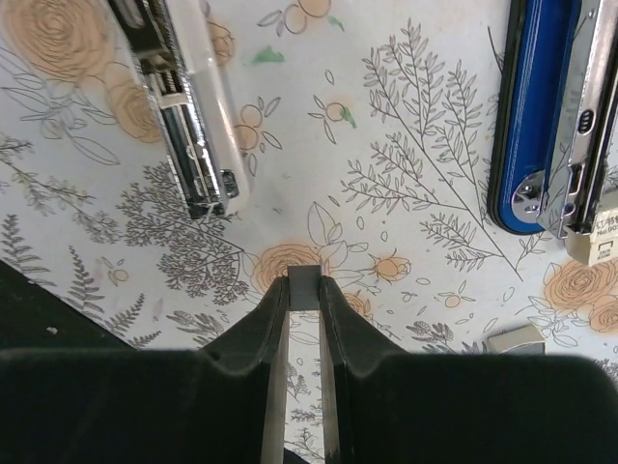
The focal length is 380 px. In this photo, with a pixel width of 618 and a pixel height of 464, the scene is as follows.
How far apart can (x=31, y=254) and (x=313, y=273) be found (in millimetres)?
150

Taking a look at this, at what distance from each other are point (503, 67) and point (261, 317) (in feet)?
0.48

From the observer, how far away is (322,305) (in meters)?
0.12

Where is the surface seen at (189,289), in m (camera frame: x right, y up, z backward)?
(-0.066, -0.029, -0.208)

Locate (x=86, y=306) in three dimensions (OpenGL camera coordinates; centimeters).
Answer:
(-12.5, -4.0, -21.1)

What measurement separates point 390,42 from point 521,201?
97 millimetres

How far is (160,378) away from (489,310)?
0.23 metres

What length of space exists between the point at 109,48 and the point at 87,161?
0.05 metres

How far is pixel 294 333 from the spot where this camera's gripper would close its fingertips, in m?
0.09

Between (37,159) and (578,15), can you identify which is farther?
(37,159)

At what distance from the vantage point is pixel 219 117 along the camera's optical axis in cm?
14.7

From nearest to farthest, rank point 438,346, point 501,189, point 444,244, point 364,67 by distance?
point 364,67, point 501,189, point 444,244, point 438,346

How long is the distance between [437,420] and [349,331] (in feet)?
0.20

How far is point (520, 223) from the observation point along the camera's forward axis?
0.19m

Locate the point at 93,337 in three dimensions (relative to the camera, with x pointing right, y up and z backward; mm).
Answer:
(-129, -60, -224)

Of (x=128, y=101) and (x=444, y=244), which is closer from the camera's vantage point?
(x=128, y=101)

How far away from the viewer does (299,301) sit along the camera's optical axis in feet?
0.49

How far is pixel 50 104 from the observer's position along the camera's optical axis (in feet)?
0.51

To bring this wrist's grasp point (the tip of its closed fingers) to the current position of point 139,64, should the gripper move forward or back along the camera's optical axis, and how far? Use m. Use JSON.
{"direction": "back", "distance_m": 0.025}

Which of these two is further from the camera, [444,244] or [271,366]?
[444,244]

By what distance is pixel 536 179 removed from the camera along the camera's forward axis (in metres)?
0.17

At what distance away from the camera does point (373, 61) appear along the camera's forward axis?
155mm

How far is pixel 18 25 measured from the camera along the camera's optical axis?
14.2cm

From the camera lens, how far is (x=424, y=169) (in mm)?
181

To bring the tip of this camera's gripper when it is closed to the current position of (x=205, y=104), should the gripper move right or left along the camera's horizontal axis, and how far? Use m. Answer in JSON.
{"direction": "left", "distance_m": 0.037}

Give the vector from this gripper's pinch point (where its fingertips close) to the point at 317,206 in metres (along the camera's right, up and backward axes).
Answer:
(0.005, 0.034, -0.038)

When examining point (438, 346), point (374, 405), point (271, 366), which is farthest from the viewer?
point (438, 346)
